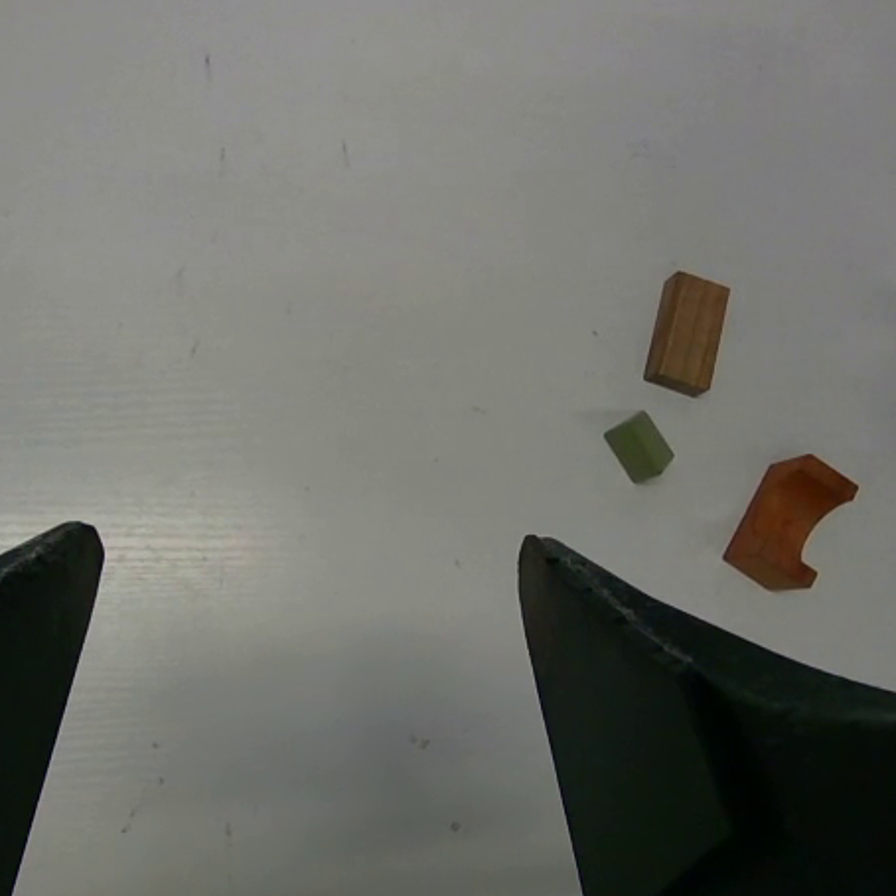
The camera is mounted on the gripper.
> how much to nudge the hand left or right for the brown block @ 693,304
I need it in millimeters. Return JSON. Positive means right.
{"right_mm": 188}
> How far is it, along the gripper's heading, from the fingertips to the olive-green block @ 636,439, in millimeters? Return JSON.
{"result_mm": 172}
> How far sideways must you move the gripper to be aligned with the olive-green block @ 636,439, in millimeters? Return JSON. Use signs: + is right.
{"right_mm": 154}
> How far ahead, along the approach direction, is the brown block @ 693,304 from the gripper fingers, in millimeters? Return JSON.
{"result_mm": 234}
